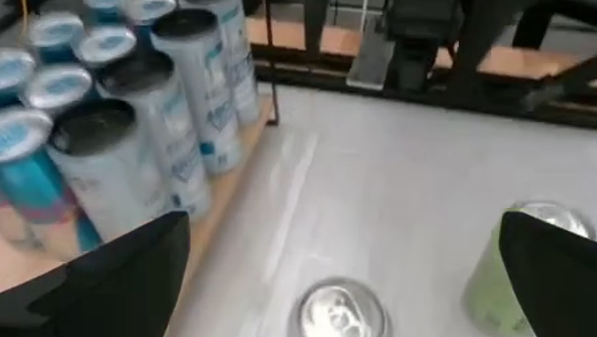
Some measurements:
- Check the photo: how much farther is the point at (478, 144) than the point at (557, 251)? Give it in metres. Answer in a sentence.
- The point at (478, 144) is 0.435 m farther back.
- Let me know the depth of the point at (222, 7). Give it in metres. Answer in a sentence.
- That's 0.376 m.
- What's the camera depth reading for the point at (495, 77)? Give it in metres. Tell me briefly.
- Roughly 0.579 m from the viewpoint.
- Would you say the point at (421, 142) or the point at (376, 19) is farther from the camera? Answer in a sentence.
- The point at (376, 19) is farther.
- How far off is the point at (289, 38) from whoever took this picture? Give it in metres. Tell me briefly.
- Looks like 0.677 m.
